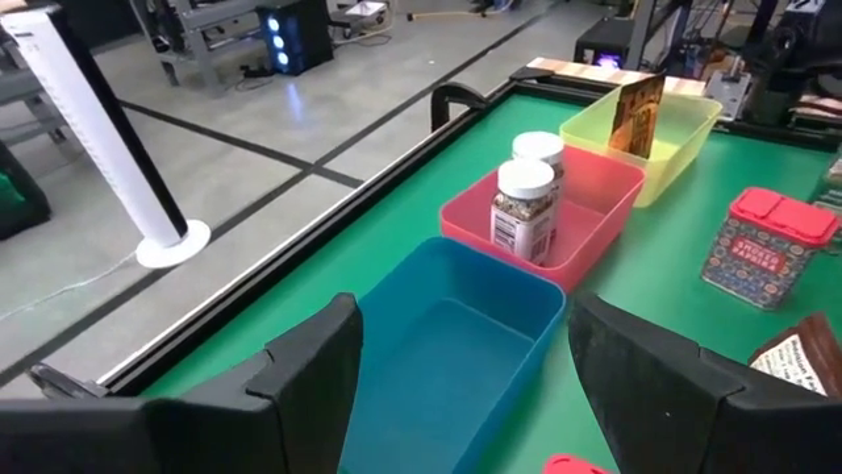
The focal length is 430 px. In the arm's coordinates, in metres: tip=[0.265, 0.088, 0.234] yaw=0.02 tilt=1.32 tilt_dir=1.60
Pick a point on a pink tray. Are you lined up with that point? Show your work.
Pink tray: pixel (603, 182)
Spot straight below the gripper: below the image
Error right in the image: about 0.190 m
Error up in the image: about 0.368 m
Image right, in the arm's axes = (cos(yaw), sin(yaw)) = (cos(0.02), sin(0.02)) = (1.000, 0.020)
Image up, in the arm's axes = (-sin(yaw), cos(yaw)) = (-0.020, 1.000)
Move = error right * image right + error up * image up = 0.190 * (1.000, 0.020) + 0.368 * (-0.020, 1.000) = (0.183, 0.372) m
Goal = tip + move = (0.265, 0.088) + (0.183, 0.372) = (0.448, 0.460) m
Length of the move = sqrt(0.183^2 + 0.372^2) = 0.415 m
Lined up (within 0.02 m)? 0.415 >= 0.02, so no
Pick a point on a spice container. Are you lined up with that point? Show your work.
Spice container: pixel (521, 204)
Spot straight below the gripper: below the image
Error right in the image: about 0.069 m
Error up in the image: about 0.243 m
Image right, in the arm's axes = (cos(yaw), sin(yaw)) = (cos(0.02), sin(0.02)) = (1.000, 0.020)
Image up, in the arm's axes = (-sin(yaw), cos(yaw)) = (-0.020, 1.000)
Move = error right * image right + error up * image up = 0.069 * (1.000, 0.020) + 0.243 * (-0.020, 1.000) = (0.064, 0.244) m
Goal = tip + move = (0.265, 0.088) + (0.064, 0.244) = (0.329, 0.332) m
Length of the move = sqrt(0.064^2 + 0.244^2) = 0.252 m
Lined up (within 0.02 m)? 0.252 >= 0.02, so no
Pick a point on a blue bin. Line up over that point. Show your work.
Blue bin: pixel (461, 314)
Spot straight below the gripper: below the image
Error right in the image: about 0.016 m
Error up in the image: about 0.220 m
Image right, in the arm's axes = (cos(yaw), sin(yaw)) = (cos(0.02), sin(0.02)) = (1.000, 0.020)
Image up, in the arm's axes = (-sin(yaw), cos(yaw)) = (-0.020, 1.000)
Move = error right * image right + error up * image up = 0.016 * (1.000, 0.020) + 0.220 * (-0.020, 1.000) = (0.012, 0.220) m
Goal = tip + move = (0.265, 0.088) + (0.012, 0.220) = (0.277, 0.308) m
Length of the move = sqrt(0.012^2 + 0.220^2) = 0.220 m
Lined up before the move (within 0.02 m)? 0.220 >= 0.02, so no
